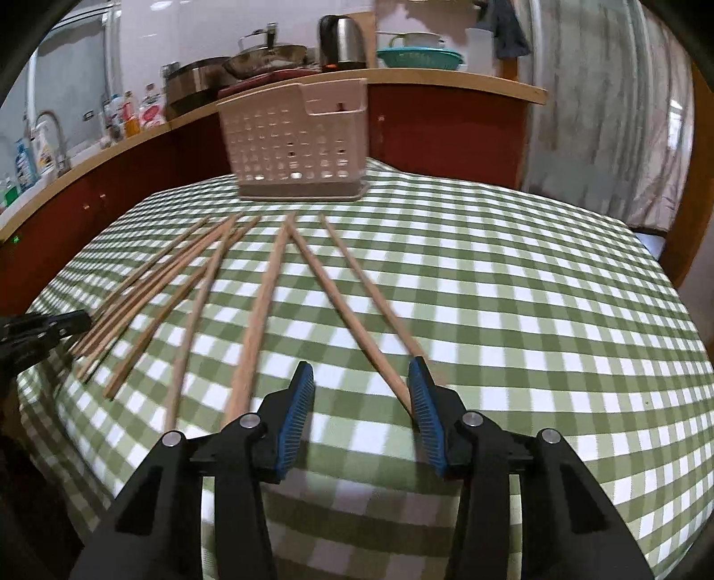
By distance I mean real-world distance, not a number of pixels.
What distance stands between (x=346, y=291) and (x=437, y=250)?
8.7cm

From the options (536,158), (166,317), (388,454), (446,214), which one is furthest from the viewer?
(536,158)

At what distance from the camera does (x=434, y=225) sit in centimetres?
25.1

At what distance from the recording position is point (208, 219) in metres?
0.308

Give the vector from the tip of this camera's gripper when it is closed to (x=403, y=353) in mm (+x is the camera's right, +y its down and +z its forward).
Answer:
(23, -8, 17)

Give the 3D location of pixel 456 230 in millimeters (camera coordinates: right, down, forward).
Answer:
(93, -68, 244)

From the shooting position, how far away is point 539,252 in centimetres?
21.4

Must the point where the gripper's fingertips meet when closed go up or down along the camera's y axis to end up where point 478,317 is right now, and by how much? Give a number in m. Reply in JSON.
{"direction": "up", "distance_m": 0.026}

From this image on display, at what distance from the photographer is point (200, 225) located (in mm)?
295

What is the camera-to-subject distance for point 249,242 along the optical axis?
248 mm

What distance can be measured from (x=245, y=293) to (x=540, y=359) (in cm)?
20.4

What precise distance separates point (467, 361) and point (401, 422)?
0.051 meters

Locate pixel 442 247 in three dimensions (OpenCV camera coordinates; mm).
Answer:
(71, -45, 222)

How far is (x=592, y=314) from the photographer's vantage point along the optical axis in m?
0.153

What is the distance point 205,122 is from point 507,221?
889 mm

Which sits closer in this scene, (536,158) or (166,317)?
(166,317)

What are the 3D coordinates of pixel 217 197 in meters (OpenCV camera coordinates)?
(-0.222, -0.163, 0.370)

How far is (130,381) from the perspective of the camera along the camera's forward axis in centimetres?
13.4

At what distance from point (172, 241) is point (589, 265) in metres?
0.465

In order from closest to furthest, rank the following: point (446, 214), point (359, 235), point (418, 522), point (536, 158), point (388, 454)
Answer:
point (418, 522), point (388, 454), point (359, 235), point (446, 214), point (536, 158)

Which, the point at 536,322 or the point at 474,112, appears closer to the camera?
the point at 536,322

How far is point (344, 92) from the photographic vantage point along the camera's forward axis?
254mm

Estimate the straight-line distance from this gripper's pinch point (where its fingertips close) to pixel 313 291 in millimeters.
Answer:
81

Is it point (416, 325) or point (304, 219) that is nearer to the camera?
point (416, 325)

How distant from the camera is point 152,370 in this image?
0.142 metres

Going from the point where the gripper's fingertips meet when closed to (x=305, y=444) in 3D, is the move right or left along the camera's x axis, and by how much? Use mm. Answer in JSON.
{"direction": "left", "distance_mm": 26}
